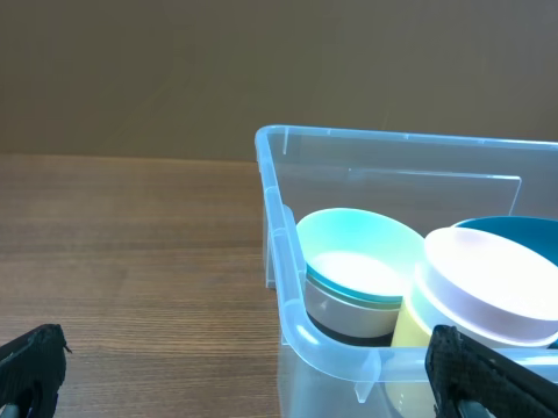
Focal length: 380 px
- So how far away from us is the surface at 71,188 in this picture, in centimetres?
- About 48.8 centimetres from the camera.
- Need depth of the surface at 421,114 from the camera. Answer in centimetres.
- 60.6 centimetres, roughly.
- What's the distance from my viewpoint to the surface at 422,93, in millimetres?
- Maybe 587 millimetres.
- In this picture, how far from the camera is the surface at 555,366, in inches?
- 6.0 inches.
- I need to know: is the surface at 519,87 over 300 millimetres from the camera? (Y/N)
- Y
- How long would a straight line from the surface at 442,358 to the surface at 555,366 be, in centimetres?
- Roughly 9.6 centimetres in a straight line.
